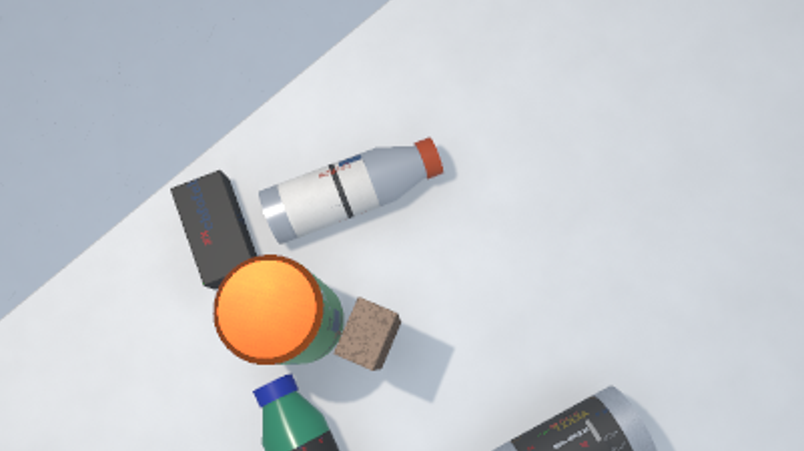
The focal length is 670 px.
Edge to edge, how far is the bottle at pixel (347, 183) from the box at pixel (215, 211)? 2.2 centimeters
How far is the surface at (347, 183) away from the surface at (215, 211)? 10.3 centimeters
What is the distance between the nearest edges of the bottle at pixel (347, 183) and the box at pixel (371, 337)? 6.8 centimeters
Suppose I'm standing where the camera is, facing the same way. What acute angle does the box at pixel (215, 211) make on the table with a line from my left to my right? 68°
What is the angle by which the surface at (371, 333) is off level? 1°
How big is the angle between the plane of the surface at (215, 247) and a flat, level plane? 0°
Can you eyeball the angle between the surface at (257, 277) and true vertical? 90°
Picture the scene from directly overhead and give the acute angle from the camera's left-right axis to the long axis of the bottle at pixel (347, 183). 21°
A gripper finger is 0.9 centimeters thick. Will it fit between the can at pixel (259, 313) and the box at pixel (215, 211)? yes
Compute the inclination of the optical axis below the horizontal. 78°
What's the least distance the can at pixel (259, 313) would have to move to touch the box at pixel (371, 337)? 1.2 centimeters
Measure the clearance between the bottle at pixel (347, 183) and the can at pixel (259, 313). 2.5 centimeters
